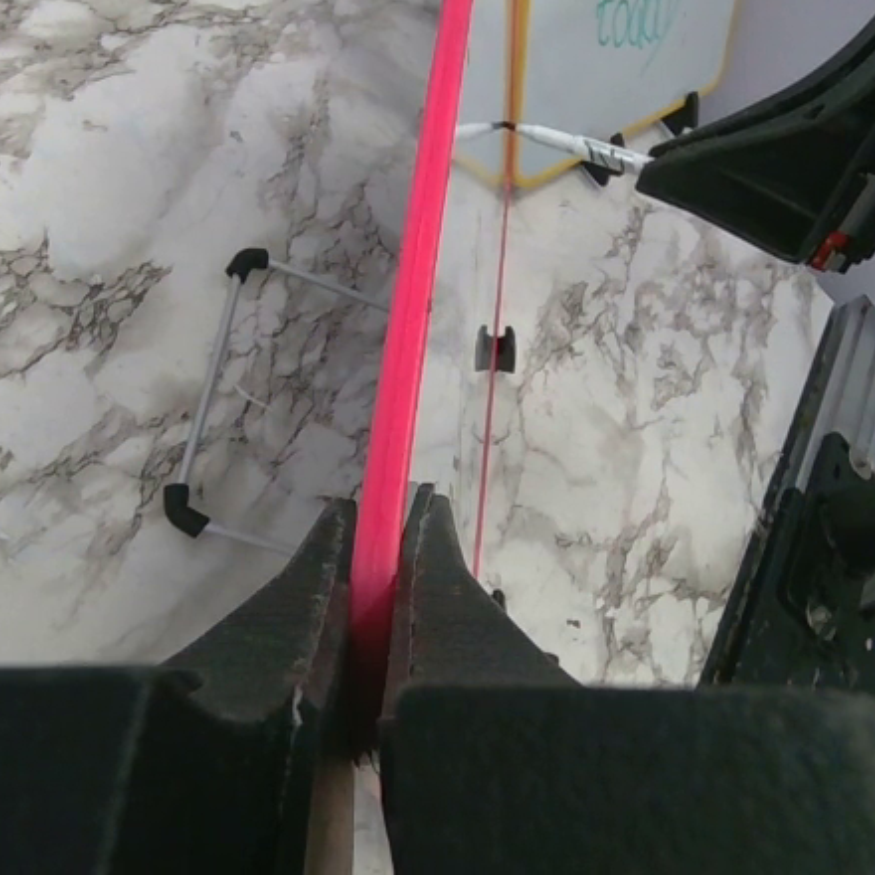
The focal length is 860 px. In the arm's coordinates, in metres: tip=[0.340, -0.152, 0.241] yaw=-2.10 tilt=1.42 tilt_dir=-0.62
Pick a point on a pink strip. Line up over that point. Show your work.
Pink strip: pixel (418, 259)
Going straight down, the gripper lands at: (76, 718)
Error right in the picture ~ -0.014 m (measured in the arm's xy plane; from this camera angle, the point appears right of the landing spot)
Error up in the picture ~ 0.026 m
Picture right, in the arm's axes = (cos(yaw), sin(yaw)) = (cos(-2.10), sin(-2.10)) = (-0.505, -0.863)
Picture up, in the arm's axes = (-sin(yaw), cos(yaw)) = (0.863, -0.505)
Move = error right * picture right + error up * picture up = -0.014 * (-0.505, -0.863) + 0.026 * (0.863, -0.505) = (0.030, -0.001) m
New position = tip + move = (0.340, -0.152) + (0.030, -0.001) = (0.370, -0.153) m
Distance to move = sqrt(0.030**2 + (-0.001)**2) = 0.030 m
Lined up before moving (within 0.02 m)? 0.030 >= 0.02, so no
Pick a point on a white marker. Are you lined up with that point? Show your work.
White marker: pixel (617, 164)
Going straight down, the gripper lands at: (76, 718)
Error right in the picture ~ 0.167 m
Error up in the picture ~ 0.242 m
Picture right, in the arm's axes = (cos(yaw), sin(yaw)) = (cos(-2.10), sin(-2.10)) = (-0.505, -0.863)
Picture up, in the arm's axes = (-sin(yaw), cos(yaw)) = (0.863, -0.505)
Move = error right * picture right + error up * picture up = 0.167 * (-0.505, -0.863) + 0.242 * (0.863, -0.505) = (0.125, -0.266) m
New position = tip + move = (0.340, -0.152) + (0.125, -0.266) = (0.465, -0.418) m
Distance to move = sqrt(0.125**2 + (-0.266)**2) = 0.294 m
Lined up (within 0.02 m)? 0.294 >= 0.02, so no
